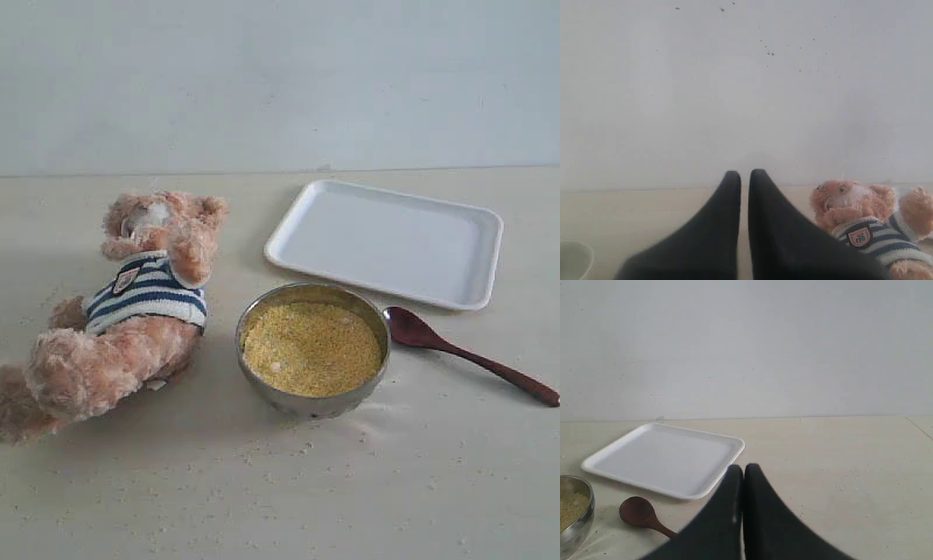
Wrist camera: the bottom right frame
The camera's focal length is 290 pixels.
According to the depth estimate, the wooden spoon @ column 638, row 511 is 0.405 m from the camera.
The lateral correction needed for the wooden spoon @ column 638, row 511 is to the left.
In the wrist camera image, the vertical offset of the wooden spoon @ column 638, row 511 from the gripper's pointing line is 0.206 m down.
